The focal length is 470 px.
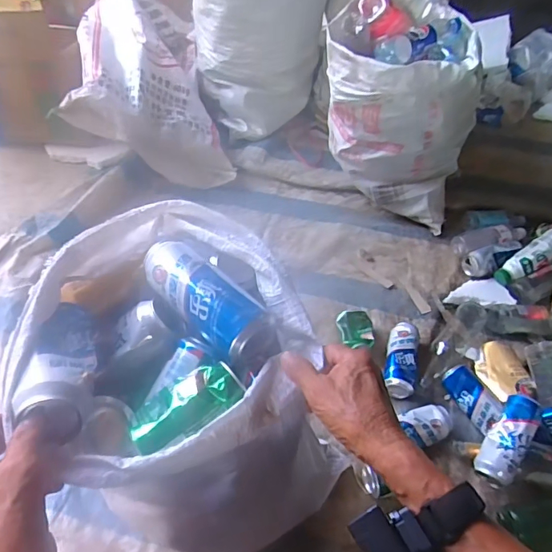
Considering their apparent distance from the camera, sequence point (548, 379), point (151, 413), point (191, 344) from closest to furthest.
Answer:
point (151, 413)
point (191, 344)
point (548, 379)

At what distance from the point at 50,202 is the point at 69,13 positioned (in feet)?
3.390

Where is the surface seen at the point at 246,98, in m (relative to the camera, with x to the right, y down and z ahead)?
(-0.093, -0.551, 1.483)

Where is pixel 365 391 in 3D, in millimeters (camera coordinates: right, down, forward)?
(77, 99, 399)

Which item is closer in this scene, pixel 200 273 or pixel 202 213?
pixel 200 273

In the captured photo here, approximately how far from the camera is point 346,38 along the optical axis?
1.116 meters

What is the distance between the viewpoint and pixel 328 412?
395mm

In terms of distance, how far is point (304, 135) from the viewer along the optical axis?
5.296ft

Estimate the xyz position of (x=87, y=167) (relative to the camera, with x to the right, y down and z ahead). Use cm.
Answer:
(-59.2, -34.2, 148.2)

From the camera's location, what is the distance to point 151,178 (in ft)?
4.713

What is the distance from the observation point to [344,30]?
1.111 m

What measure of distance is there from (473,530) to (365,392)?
125mm

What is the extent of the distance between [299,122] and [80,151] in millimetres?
747

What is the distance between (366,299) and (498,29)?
4.847 feet

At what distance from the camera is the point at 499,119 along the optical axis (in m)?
1.824

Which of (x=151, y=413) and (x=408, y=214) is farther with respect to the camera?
(x=408, y=214)

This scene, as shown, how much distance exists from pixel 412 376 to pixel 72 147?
1282mm

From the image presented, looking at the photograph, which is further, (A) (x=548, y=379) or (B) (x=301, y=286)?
(B) (x=301, y=286)

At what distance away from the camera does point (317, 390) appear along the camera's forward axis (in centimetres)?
41.0

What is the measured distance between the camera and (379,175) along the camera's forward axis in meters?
1.307

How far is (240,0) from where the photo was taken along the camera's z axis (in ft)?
4.252

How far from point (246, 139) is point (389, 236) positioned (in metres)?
0.576

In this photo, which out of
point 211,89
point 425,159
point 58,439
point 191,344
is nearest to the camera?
point 58,439
